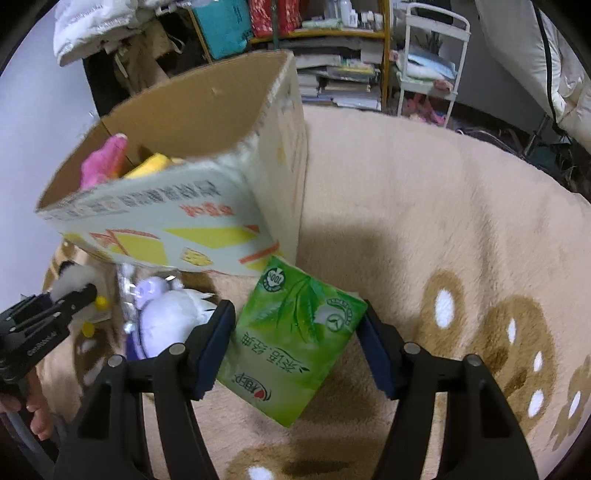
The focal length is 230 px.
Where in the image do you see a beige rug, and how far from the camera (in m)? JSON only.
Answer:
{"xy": [425, 222], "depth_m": 0.171}

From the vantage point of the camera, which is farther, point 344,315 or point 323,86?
point 323,86

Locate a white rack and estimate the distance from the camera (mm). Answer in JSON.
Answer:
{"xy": [429, 74], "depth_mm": 449}

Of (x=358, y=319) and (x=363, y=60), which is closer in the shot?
(x=358, y=319)

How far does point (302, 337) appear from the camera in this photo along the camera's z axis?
94 millimetres

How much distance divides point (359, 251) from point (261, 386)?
12.0 cm

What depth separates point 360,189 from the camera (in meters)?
0.196

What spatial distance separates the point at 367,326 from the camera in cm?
9.1

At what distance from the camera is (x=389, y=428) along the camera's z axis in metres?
0.110

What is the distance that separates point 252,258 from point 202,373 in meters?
0.077

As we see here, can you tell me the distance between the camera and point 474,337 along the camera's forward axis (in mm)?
124

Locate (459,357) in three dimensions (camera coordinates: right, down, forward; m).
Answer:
(0.123, 0.084, 0.121)

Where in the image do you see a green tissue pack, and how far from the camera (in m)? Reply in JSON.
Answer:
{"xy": [296, 343], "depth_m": 0.094}

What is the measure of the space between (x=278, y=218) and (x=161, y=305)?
0.097 metres

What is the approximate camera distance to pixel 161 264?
16.4cm

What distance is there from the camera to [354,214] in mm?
185

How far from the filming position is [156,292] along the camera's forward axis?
0.540 ft

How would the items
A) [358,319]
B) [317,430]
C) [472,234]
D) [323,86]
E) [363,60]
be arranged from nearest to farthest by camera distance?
[358,319] → [317,430] → [472,234] → [363,60] → [323,86]

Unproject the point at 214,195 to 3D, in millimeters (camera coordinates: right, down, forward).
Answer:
(-31, -19, 83)

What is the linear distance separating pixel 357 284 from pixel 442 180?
0.143 m
